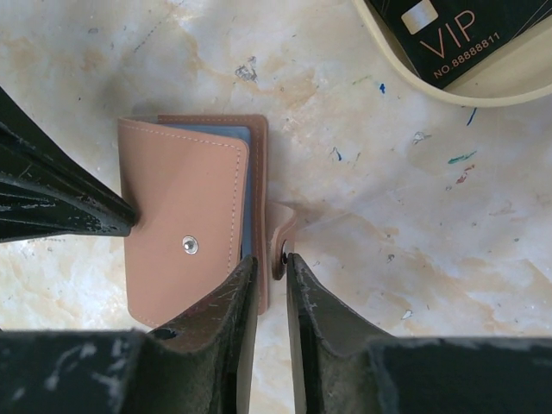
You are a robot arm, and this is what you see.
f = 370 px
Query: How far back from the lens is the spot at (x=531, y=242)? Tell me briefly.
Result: Somewhere near 15.4 cm.
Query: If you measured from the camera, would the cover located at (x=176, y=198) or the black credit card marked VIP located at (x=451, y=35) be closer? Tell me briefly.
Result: The black credit card marked VIP is closer.
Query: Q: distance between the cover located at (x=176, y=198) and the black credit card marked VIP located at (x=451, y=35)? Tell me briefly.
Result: About 13.1 cm apart.
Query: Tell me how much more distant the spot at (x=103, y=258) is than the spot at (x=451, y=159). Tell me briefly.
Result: It's 7.2 cm farther away.
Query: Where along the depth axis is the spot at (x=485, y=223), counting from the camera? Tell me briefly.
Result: That's 15.8 cm.
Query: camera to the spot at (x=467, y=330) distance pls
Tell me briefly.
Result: It's roughly 17.2 cm from the lens.
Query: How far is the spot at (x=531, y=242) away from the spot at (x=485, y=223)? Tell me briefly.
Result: About 2.0 cm, straight-line.
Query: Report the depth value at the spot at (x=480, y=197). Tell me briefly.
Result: About 15.6 cm from the camera.
